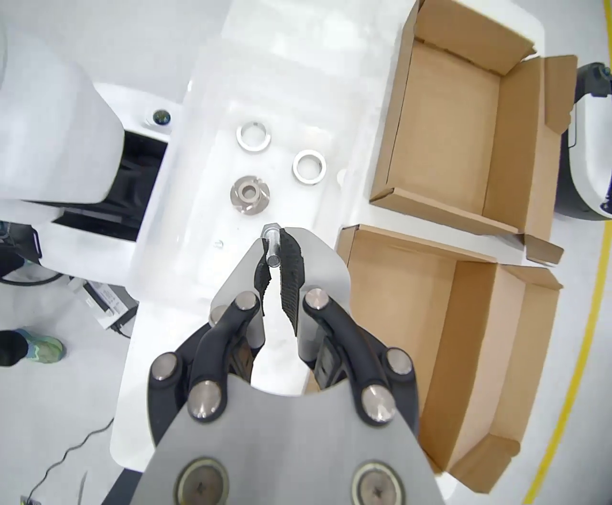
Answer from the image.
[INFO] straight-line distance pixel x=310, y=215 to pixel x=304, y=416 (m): 0.301
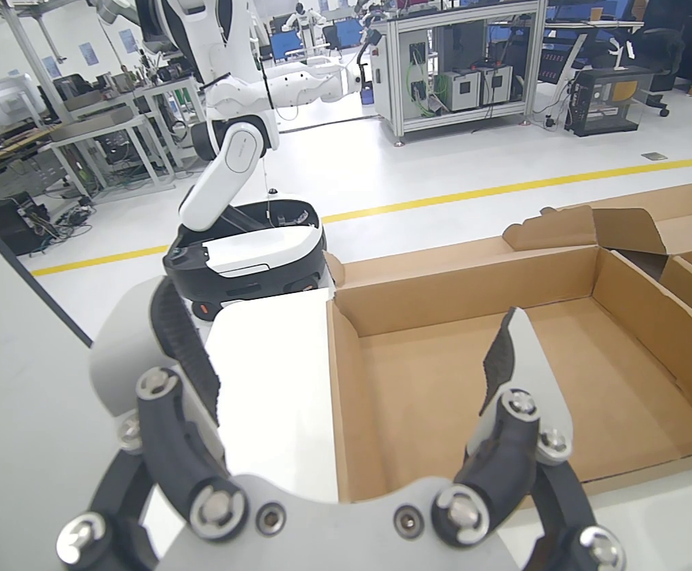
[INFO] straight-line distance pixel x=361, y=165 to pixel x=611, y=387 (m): 2.684
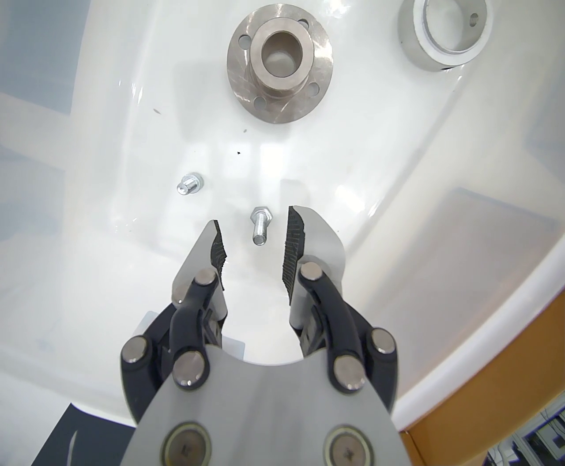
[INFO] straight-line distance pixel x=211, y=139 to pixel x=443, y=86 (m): 0.146
